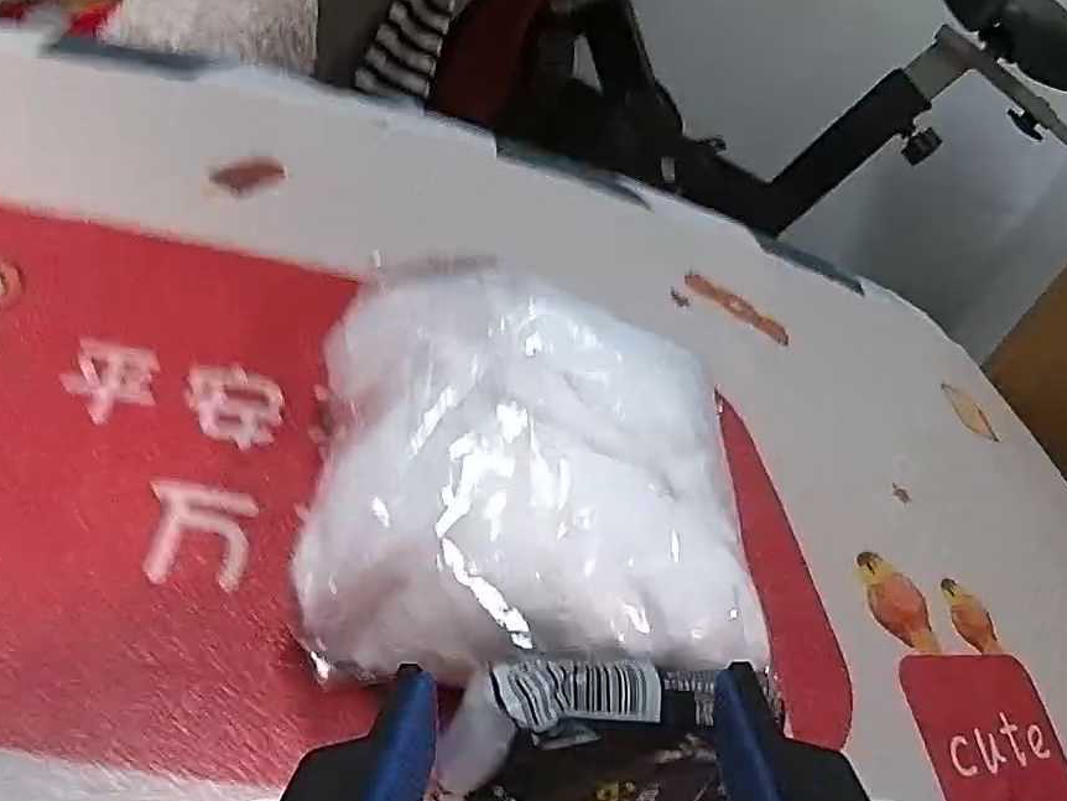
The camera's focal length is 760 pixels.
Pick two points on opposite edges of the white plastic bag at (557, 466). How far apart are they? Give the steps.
Actual size ≈ 9.1 cm
Edges: (320, 475), (725, 460)
Size in the image = √((725 − 320)² + (475 − 460)²) = 405 px
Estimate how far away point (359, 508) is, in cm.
14.4
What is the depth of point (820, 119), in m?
1.035
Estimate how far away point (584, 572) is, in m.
0.141
